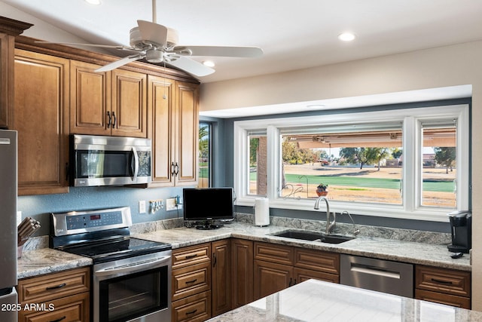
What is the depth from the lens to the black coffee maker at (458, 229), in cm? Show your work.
Opposite edges: (463, 210), (461, 253)
Real span parallel to the image plane ≈ 31.2 cm
Span in pixels = √((463 - 461)² + (253 - 210)²) = 43 px
Focal length ≈ 420 px
Depth = focal length × real span / span in pixels = 420 × 31.2 / 43 = 304.7 cm
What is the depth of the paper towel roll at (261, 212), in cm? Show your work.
Opposite edges: (261, 197), (262, 226)
Real span parallel to the image plane ≈ 30.0 cm
Span in pixels = √((262 - 261)² + (226 - 197)²) = 29 px
Depth = focal length × real span / span in pixels = 420 × 30.0 / 29 = 434.5 cm
